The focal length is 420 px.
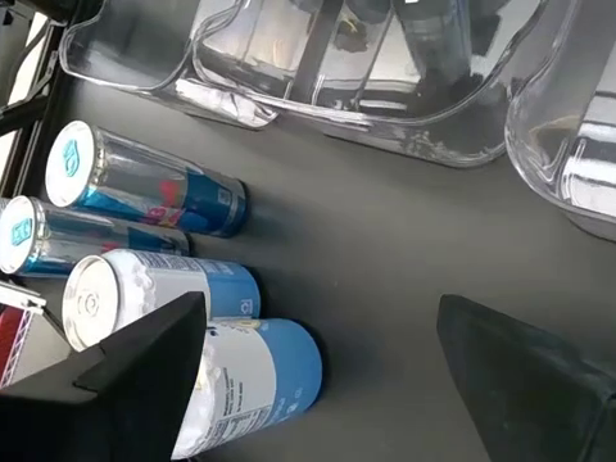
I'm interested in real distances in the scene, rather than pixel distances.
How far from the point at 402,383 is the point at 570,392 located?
19.9 cm

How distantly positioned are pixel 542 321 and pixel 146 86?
26.3 cm

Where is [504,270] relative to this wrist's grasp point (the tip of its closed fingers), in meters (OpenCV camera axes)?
(0.103, 0.002, 0.122)

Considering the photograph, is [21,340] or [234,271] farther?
[21,340]

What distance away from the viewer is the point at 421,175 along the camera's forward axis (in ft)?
0.86

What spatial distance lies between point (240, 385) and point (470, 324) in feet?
0.48

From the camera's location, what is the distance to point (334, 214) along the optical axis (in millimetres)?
293

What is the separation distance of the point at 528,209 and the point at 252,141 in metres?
0.21

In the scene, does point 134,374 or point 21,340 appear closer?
point 134,374

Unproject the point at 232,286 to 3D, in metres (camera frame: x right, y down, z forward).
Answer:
(-0.053, 0.039, 0.286)

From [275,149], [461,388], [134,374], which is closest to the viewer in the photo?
[134,374]

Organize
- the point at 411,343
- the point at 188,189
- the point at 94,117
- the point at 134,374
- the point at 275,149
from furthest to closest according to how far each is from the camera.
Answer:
the point at 94,117 → the point at 275,149 → the point at 188,189 → the point at 411,343 → the point at 134,374

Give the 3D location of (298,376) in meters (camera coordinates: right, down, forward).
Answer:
(-0.006, 0.088, 0.249)

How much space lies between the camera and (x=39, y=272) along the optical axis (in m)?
0.26

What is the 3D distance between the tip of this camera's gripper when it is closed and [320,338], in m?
0.18

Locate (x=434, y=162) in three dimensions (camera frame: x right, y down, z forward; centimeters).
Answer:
(7.7, -4.2, 26.1)

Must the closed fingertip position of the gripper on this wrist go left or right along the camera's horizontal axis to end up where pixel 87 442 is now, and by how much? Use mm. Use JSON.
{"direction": "left", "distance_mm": 33}

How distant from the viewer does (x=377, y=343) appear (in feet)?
0.86

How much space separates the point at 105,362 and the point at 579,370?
7.5cm

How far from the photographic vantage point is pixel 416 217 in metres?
0.26

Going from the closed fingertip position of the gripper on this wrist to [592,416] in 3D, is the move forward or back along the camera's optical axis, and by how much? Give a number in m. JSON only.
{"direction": "back", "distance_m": 0.048}

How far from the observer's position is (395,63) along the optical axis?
281mm

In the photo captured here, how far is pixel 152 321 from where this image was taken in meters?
0.08

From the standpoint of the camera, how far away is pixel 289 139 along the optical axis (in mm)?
325

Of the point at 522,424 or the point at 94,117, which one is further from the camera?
the point at 94,117

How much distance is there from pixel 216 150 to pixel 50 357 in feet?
1.10

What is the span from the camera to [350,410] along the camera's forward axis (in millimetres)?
267
